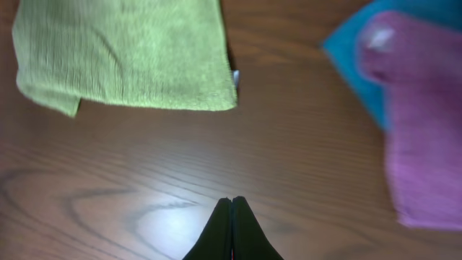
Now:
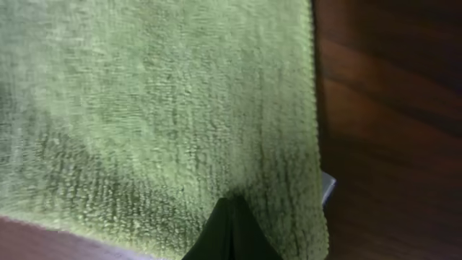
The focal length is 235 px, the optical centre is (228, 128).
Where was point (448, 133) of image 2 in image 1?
[263, 49]
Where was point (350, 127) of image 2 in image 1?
[233, 52]
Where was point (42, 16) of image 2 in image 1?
[128, 34]
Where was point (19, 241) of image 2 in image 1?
[124, 116]
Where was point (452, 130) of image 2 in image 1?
[264, 47]
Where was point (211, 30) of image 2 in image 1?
[184, 29]
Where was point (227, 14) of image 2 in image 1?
[189, 24]
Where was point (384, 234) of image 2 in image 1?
[249, 85]
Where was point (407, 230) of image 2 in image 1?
[256, 83]
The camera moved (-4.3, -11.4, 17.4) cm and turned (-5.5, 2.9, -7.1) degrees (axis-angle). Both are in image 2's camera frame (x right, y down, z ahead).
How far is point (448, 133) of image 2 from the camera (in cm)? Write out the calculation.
Match in image 1: (263, 49)
Lens distortion: small
Without the rotation = (263, 49) rotated by (5.5, -2.9, 7.1) degrees = (263, 28)
Parallax in x = 263 - 448 = -185 px
Pixels from centre = 263 - 228 = 35 px
Depth = (focal length * move right - pixels from centre * move ahead) / parallax = (235 * (-4.3) - 35 * 17.4) / (-185) = (-1010.5 - 609) / (-185) = -1619.5 / (-185) = 8.8 cm
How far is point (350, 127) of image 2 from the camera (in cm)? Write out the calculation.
Match in image 1: (233, 52)
Lens distortion: small
Without the rotation = (233, 52) rotated by (5.5, -2.9, 7.1) degrees = (232, 27)
Parallax in x = 232 - 350 = -118 px
Pixels from centre = 232 - 228 = 4 px
Depth = (focal length * move right - pixels from centre * move ahead) / parallax = (235 * (-4.3) - 4 * 17.4) / (-118) = (-1010.5 - 69.6) / (-118) = -1080.1 / (-118) = 9.2 cm
